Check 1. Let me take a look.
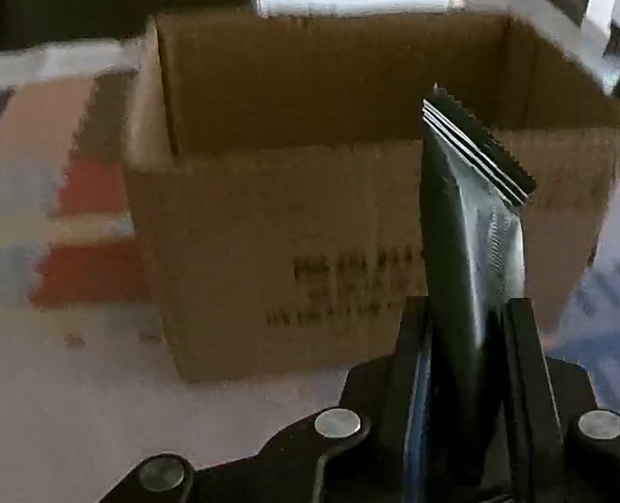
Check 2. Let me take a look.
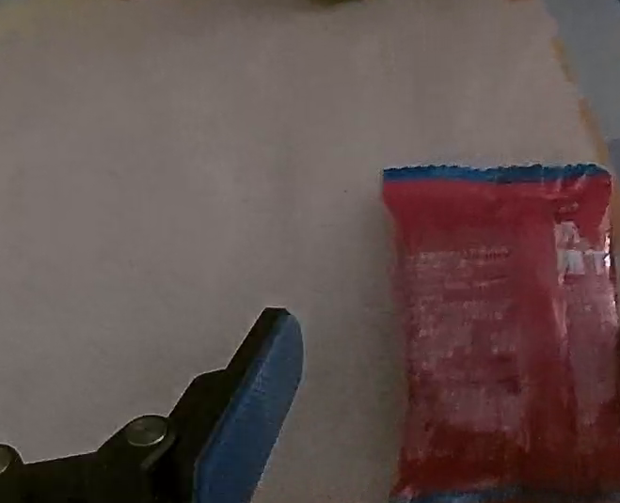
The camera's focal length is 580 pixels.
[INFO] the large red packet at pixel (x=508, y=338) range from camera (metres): 0.114
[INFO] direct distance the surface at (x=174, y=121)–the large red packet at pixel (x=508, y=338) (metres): 0.122
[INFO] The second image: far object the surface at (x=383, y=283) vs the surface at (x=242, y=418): surface at (x=383, y=283)
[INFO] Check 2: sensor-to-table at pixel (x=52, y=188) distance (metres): 0.186
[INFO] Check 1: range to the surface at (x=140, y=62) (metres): 0.269
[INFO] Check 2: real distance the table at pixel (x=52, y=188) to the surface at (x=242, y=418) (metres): 0.130
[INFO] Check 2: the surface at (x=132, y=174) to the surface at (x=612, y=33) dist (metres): 0.157
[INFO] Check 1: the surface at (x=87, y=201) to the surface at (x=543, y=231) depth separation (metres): 0.171
